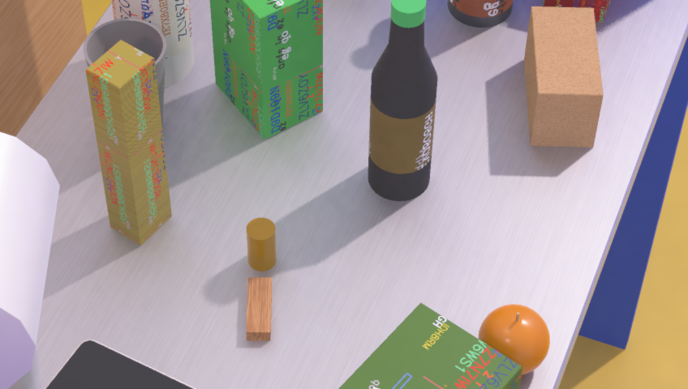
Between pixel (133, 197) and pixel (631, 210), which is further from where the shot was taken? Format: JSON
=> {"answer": "pixel (631, 210)"}
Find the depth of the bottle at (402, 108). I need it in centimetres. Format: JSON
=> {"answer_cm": 144}
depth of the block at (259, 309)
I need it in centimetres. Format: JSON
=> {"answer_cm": 144}
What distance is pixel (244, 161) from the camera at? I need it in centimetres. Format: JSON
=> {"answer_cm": 157}
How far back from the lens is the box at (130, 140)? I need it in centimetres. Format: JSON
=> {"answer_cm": 139}
